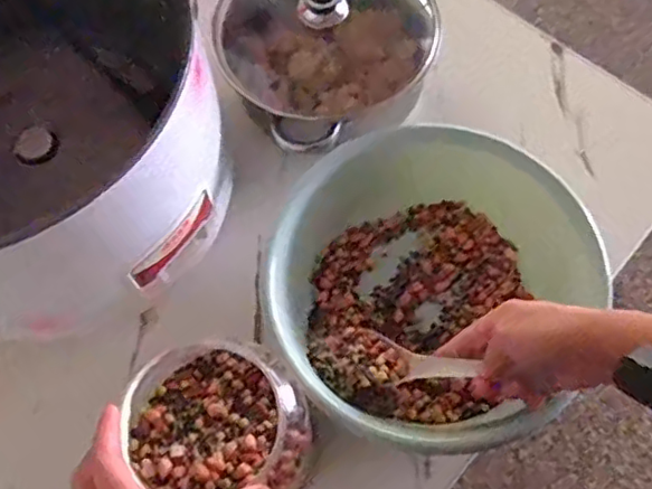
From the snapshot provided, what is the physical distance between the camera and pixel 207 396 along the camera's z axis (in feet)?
1.804

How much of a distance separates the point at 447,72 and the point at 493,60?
2.21 inches

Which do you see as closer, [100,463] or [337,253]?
[100,463]

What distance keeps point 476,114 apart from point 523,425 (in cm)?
38.5

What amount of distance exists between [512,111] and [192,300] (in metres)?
0.416

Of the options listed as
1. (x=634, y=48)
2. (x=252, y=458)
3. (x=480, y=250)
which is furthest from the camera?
(x=634, y=48)

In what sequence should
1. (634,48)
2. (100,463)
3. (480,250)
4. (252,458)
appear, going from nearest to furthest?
(100,463)
(252,458)
(480,250)
(634,48)

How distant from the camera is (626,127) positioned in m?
0.761

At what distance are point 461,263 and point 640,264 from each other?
95.3 centimetres

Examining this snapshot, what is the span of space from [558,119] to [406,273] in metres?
0.265

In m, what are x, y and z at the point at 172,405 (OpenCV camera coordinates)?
(-0.123, 0.130, 0.546)

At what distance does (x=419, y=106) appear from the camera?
78.9 centimetres

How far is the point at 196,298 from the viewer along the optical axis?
2.368 ft

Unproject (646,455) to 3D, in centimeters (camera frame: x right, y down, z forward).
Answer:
(24.1, 15.9, 50.0)

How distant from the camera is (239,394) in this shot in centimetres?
54.7

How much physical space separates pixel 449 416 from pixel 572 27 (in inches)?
69.15

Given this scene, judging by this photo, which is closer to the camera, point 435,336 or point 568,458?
point 568,458

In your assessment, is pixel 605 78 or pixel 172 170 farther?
pixel 605 78

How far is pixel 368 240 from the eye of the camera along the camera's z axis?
2.321ft

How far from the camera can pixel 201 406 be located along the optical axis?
543mm

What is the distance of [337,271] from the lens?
0.689m

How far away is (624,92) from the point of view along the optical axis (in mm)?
770

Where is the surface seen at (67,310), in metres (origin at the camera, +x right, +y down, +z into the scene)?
(-0.250, 0.064, 0.660)
